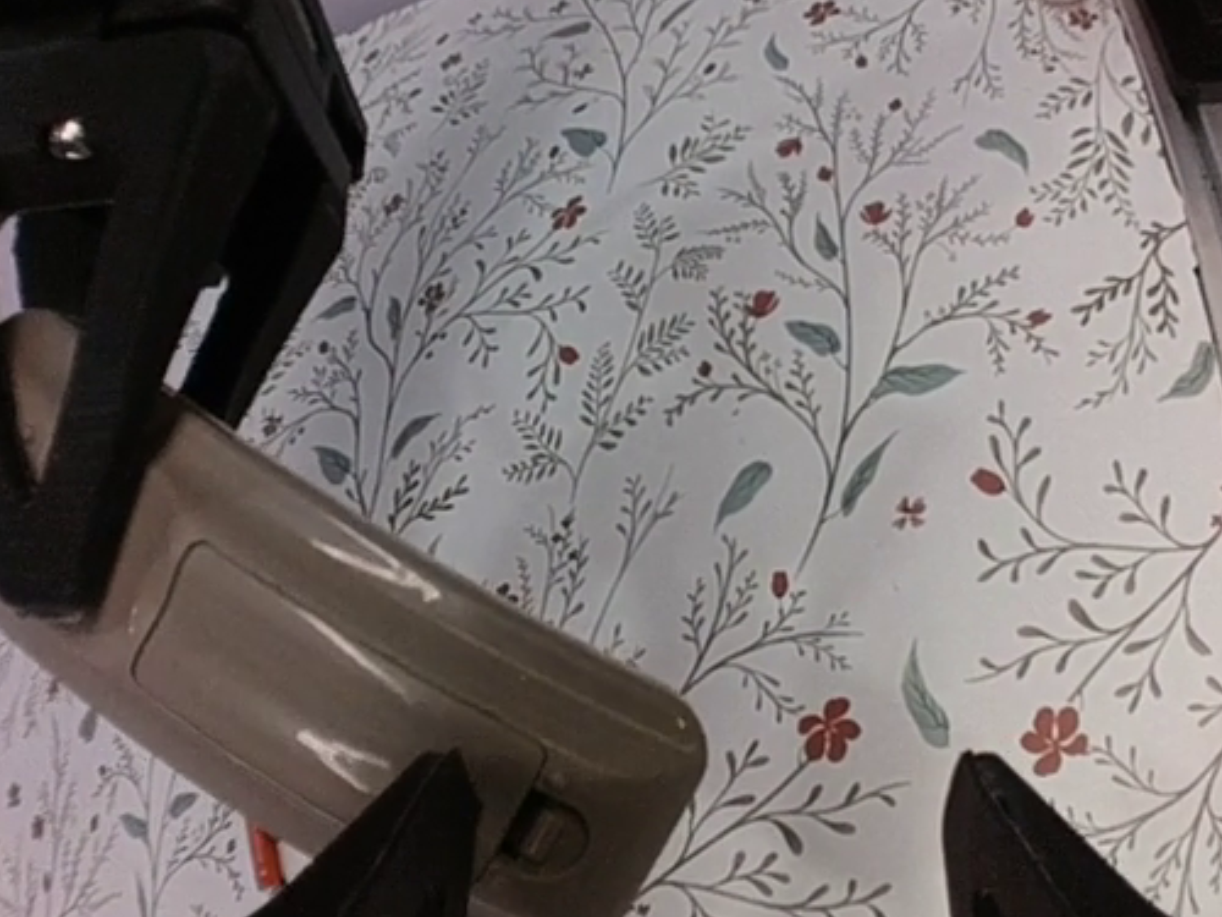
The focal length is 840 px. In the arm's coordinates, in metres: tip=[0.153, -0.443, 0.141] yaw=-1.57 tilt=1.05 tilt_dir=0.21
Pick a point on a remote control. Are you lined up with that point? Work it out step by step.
Remote control: pixel (348, 656)
Going straight down, the gripper lands at: (878, 831)
Error right in the picture ≈ -0.040 m
Error up in the picture ≈ 0.015 m
Picture right, in the arm's axes = (cos(yaw), sin(yaw)) = (cos(-1.57), sin(-1.57)) = (0.001, -1.000)
Picture up, in the arm's axes = (-sin(yaw), cos(yaw)) = (1.000, 0.001)
Move = error right × picture right + error up × picture up = -0.040 × (0.001, -1.000) + 0.015 × (1.000, 0.001) = (0.015, 0.040) m
Target = tip + move = (0.153, -0.443) + (0.015, 0.040) = (0.168, -0.403) m
Length of the move = √(0.015² + 0.040²) = 0.043 m
Lined up (within 0.02 m)? 0.043 ≥ 0.02, so no
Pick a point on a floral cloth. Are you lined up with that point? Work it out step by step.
Floral cloth: pixel (910, 289)
Going straight down, the gripper lands at: (878, 831)
Error right in the picture ≈ 0.027 m
Error up in the picture ≈ 0.176 m
Picture right, in the arm's axes = (cos(yaw), sin(yaw)) = (cos(-1.57), sin(-1.57)) = (0.001, -1.000)
Picture up, in the arm's axes = (-sin(yaw), cos(yaw)) = (1.000, 0.001)
Move = error right × picture right + error up × picture up = 0.027 × (0.001, -1.000) + 0.176 × (1.000, 0.001) = (0.176, -0.027) m
Target = tip + move = (0.153, -0.443) + (0.176, -0.027) = (0.329, -0.470) m
Length of the move = √(0.176² + (-0.027)²) = 0.178 m
Lined up (within 0.02 m)? 0.178 ≥ 0.02, so no
